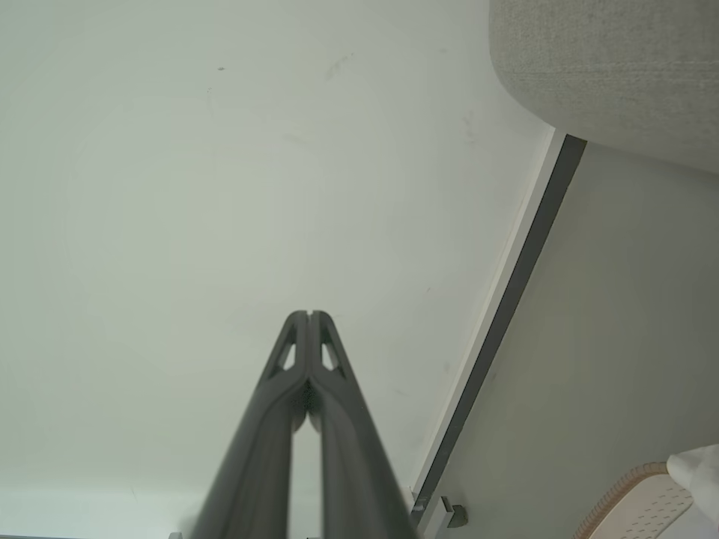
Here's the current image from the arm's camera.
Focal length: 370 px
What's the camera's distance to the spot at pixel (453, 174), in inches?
approx. 25.4 inches
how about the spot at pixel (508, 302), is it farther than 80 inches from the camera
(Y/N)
N
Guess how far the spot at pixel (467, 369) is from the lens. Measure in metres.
approx. 0.844 metres
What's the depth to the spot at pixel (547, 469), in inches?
approx. 26.5 inches
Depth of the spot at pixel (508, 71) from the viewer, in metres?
approx. 0.331 metres
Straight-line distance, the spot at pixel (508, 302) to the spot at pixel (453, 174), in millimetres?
approx. 296 millimetres
